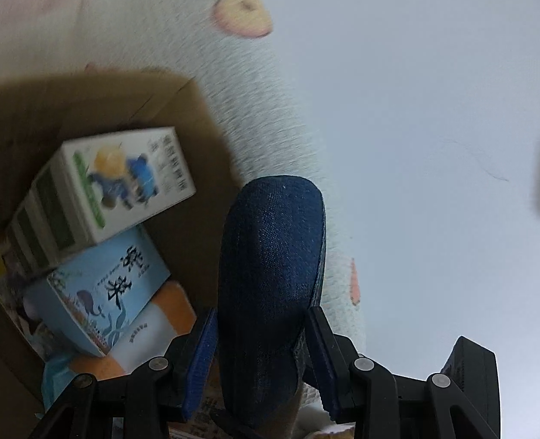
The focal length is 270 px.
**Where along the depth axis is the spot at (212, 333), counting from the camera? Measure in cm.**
9.8

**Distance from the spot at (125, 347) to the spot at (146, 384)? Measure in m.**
0.119

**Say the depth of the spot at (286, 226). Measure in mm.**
110

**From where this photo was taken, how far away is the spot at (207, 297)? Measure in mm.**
233

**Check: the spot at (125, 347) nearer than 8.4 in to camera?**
Yes.

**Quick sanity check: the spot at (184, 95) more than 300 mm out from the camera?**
No.

